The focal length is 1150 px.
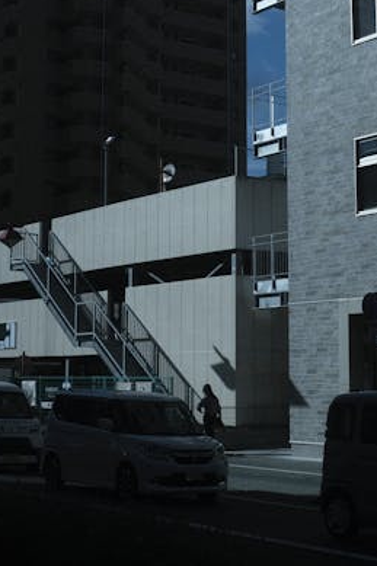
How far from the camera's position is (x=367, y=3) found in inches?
1071

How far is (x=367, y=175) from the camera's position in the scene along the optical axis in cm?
2698

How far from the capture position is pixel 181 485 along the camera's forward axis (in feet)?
59.6

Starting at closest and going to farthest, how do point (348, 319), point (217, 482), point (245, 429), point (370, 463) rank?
point (370, 463) → point (217, 482) → point (348, 319) → point (245, 429)

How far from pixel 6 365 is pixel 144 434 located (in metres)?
34.4

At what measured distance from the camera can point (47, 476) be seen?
67.2ft

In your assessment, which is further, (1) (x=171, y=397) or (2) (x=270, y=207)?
(2) (x=270, y=207)

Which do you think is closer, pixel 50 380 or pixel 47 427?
pixel 47 427

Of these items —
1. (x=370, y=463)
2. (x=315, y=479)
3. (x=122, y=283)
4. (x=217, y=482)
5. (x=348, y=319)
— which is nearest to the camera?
(x=370, y=463)

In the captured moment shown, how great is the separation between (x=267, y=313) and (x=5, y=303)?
16.9 metres

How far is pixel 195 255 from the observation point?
3925 cm

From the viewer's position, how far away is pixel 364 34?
2722 cm

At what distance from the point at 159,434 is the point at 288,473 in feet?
20.5

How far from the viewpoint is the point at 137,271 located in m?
42.8

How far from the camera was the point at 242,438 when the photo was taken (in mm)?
34050

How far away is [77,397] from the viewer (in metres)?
20.1

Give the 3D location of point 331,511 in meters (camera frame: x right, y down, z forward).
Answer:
(1.78, 2.83, 14.44)

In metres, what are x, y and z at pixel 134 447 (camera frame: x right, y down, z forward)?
(-0.85, 2.59, 18.47)

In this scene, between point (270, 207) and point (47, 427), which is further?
point (270, 207)

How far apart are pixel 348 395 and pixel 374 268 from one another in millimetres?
11942

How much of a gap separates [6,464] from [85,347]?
1690 cm

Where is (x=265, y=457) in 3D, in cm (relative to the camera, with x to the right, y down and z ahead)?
(196, 440, 2933)

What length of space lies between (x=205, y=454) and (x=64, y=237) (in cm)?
2952
